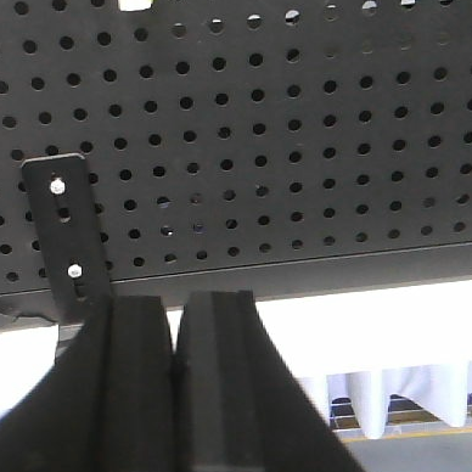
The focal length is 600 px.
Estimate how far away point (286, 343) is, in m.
0.300
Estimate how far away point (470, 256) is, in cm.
30.5
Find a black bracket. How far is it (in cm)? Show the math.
Position in the image: (56, 180)
Edges: (40, 244), (99, 231)
Size in pixels = sqrt((99 - 40)**2 + (244 - 231)**2) = 60 px
Actual size ~ 2.9 cm
Distance = focal length * actual size / size in pixels = 600 * 2.9 / 60 = 29.0 cm
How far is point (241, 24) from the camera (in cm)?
25.4
